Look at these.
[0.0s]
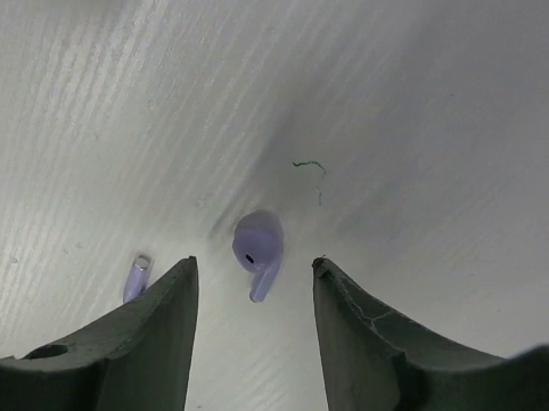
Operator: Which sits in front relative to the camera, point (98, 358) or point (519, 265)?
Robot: Point (98, 358)
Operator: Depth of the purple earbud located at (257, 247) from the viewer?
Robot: About 14.7 centimeters
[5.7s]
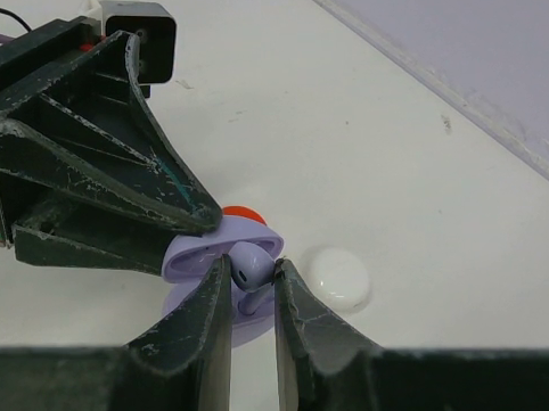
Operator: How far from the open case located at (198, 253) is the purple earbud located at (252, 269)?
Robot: About 2.6 centimeters
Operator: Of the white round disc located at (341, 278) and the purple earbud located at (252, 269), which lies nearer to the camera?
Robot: The purple earbud
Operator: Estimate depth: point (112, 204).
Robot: About 14.9 centimeters
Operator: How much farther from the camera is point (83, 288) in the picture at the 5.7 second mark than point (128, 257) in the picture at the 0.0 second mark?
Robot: 12.8 centimeters
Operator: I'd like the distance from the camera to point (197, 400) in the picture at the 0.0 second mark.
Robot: About 20.6 centimeters
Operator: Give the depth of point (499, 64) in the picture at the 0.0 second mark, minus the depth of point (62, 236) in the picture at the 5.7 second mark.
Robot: -4.0 centimeters
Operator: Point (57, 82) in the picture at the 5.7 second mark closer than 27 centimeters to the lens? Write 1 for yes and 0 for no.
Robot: 1
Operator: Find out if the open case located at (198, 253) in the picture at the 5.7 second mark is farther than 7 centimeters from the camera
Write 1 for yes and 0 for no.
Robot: 1
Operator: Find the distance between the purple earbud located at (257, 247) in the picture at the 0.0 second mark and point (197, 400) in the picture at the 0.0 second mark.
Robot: About 10.3 centimeters
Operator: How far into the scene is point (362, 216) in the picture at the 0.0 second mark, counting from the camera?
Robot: About 15.0 centimeters
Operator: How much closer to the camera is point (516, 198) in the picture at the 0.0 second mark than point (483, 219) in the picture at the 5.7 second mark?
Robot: 28.0 centimeters
